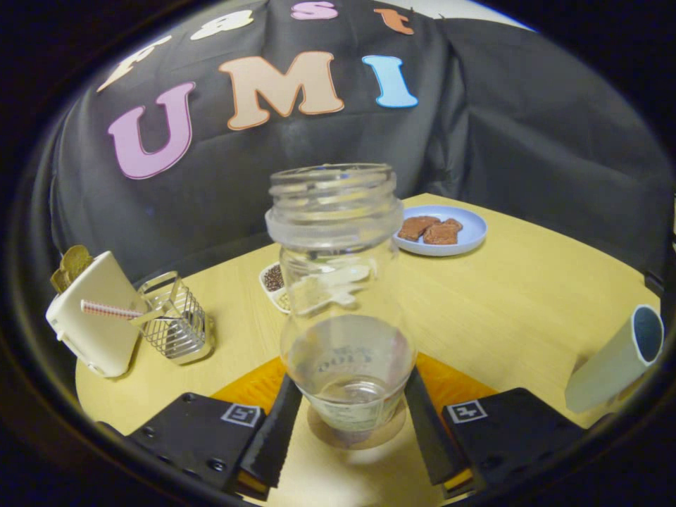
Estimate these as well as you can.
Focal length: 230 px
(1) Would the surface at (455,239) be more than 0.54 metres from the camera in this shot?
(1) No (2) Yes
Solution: 1
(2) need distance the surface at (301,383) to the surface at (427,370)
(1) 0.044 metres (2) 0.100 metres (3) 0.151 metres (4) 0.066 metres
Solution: 4
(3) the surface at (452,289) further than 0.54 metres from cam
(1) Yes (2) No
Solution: 2
